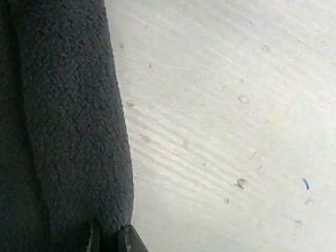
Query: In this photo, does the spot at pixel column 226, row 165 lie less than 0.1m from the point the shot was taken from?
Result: No
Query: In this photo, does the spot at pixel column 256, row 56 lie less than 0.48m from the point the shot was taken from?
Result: Yes
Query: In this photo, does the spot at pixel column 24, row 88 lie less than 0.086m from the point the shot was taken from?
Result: No
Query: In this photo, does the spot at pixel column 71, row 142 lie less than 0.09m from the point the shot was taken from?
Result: No
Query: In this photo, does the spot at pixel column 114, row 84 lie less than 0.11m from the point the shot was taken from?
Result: No
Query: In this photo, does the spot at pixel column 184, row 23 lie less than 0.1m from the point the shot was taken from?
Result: No
